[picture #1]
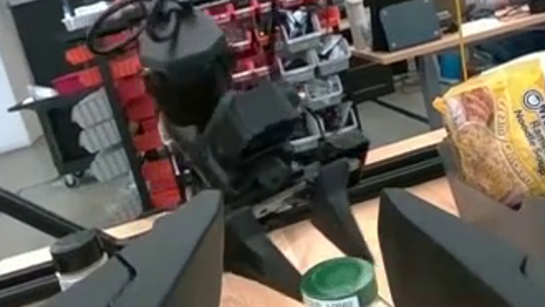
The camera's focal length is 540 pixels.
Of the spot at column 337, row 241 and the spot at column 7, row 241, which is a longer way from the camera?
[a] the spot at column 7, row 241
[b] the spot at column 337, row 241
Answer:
a
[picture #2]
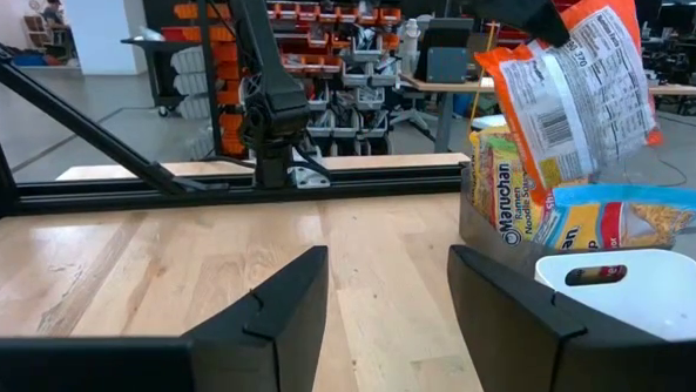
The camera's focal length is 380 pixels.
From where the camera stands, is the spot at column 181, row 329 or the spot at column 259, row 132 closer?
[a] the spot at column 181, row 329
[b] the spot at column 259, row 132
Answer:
a
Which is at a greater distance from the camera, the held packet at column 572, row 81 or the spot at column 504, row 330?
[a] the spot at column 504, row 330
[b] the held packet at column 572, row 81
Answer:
b
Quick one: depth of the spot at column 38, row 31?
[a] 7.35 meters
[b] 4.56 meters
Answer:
b
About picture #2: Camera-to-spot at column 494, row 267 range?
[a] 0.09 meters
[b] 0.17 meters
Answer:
a
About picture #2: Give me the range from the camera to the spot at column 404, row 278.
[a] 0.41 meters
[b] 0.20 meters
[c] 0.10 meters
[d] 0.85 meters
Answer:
a
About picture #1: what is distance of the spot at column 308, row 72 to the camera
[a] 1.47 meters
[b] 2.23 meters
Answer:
b
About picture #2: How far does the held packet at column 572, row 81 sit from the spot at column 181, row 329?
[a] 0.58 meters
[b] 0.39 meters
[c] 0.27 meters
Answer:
b
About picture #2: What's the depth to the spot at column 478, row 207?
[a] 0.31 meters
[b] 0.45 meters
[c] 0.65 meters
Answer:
b
